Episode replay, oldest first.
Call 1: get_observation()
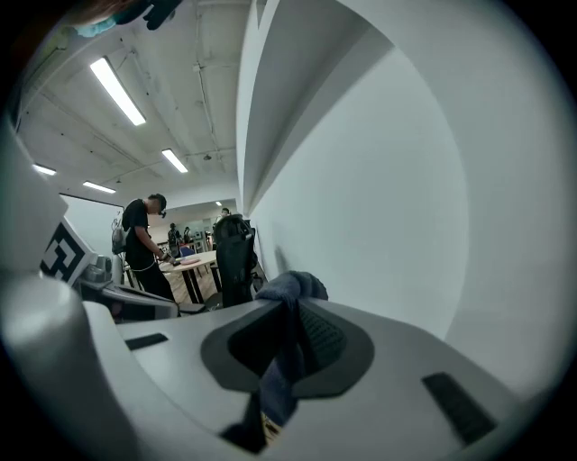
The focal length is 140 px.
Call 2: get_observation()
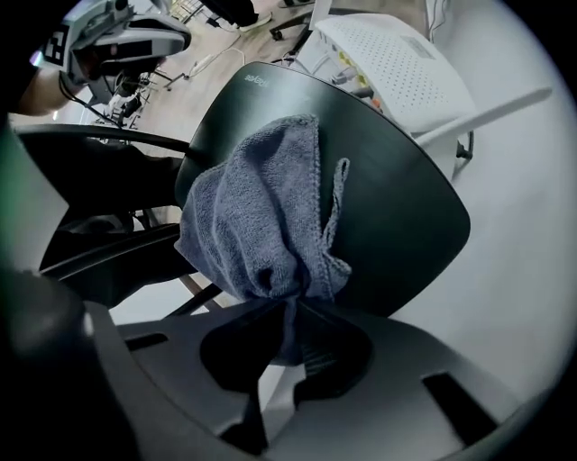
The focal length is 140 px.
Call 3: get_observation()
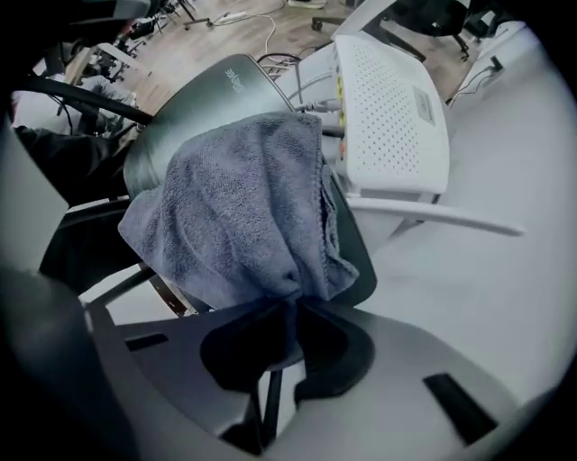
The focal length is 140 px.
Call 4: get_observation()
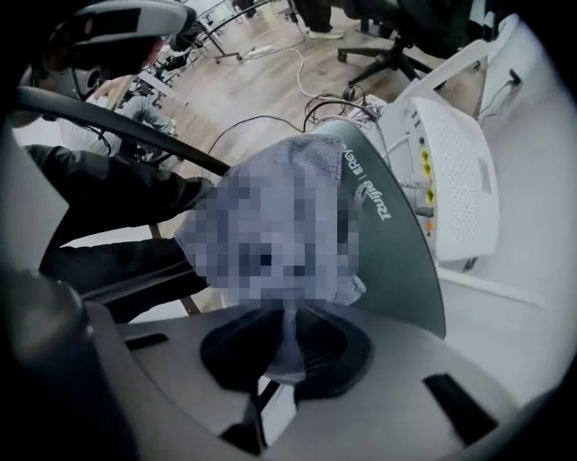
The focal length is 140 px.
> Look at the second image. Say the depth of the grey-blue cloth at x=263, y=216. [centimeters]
It's roughly 9.2 centimetres from the lens.
